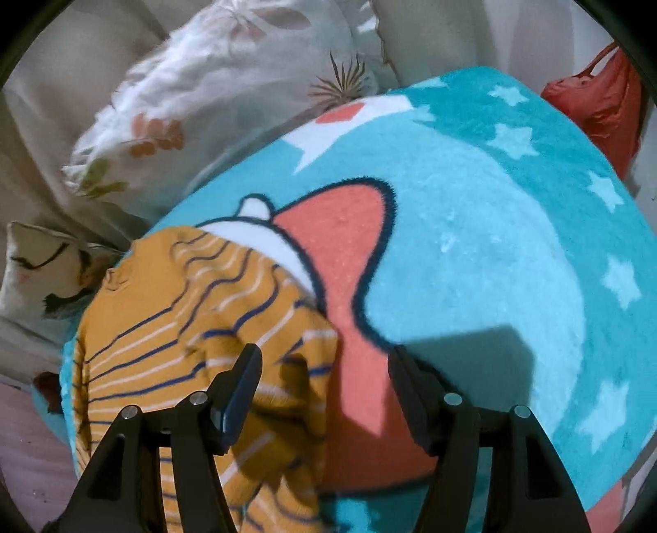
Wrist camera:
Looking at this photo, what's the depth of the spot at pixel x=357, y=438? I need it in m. I'd say 0.131 m.
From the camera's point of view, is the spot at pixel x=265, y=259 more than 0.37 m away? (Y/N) N
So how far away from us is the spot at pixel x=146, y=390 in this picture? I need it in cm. Roughly 21.2 cm.
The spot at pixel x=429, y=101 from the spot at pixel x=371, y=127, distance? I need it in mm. roughly 86 mm
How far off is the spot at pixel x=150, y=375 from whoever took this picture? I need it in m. Maybe 0.216 m.
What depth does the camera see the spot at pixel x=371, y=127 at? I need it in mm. 228 mm or so.
